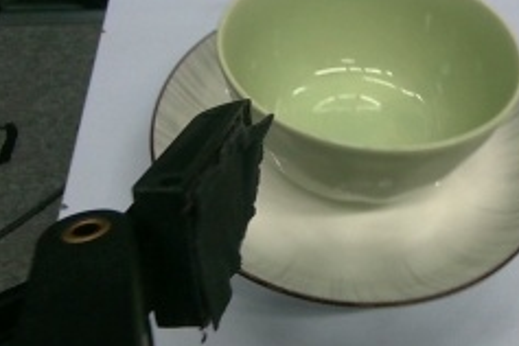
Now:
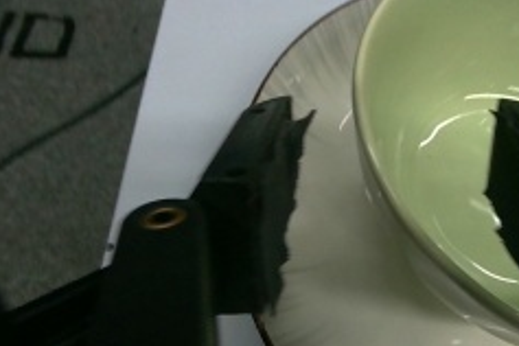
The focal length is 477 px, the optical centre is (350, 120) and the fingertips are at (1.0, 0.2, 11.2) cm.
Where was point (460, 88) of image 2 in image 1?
[306, 65]
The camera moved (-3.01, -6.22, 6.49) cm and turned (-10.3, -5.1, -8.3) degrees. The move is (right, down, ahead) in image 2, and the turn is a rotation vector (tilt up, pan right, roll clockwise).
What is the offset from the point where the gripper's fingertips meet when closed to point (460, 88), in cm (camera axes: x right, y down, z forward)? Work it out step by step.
Match in image 1: (306, 65)
Lens distortion: small
With the camera's turn undone = (306, 65) rotated by (10.3, 5.1, 8.3) degrees = (363, -27)
Shift in y = -27 − 88 = -115 px
Pixels from centre = -27 − 120 = -147 px
Depth = (focal length × move down − pixels from centre × move ahead) / shift = (477 × (-6.22) − (-147) × 6.49) / (-115) = (-2966.94 − (-954.03)) / (-115) = -2012.91 / (-115) = 17.5 cm
Right of the camera = (x − centre x) × depth / focal length = (460 − 350) × 17.5 / 477 = 4.0 cm
Down from the camera = (y − centre y) × depth / focal length = (88 − 120) × 17.5 / 477 = -1.2 cm
Offset = (right, down, depth) − fingertips = (4.0, -1.2, 17.5) − (1.0, 0.2, 11.2) = (3.0, -1.4, 6.3) cm
Between the fingers? no
